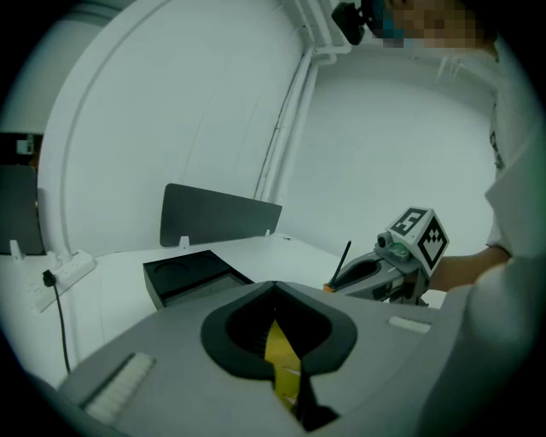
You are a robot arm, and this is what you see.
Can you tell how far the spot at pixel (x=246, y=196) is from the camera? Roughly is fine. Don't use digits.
Eighty-five centimetres
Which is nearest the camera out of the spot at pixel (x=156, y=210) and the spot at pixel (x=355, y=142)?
The spot at pixel (x=156, y=210)
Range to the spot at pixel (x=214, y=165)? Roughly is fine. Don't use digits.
Fifty-eight centimetres
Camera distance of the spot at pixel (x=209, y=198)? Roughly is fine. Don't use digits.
Forty-nine centimetres
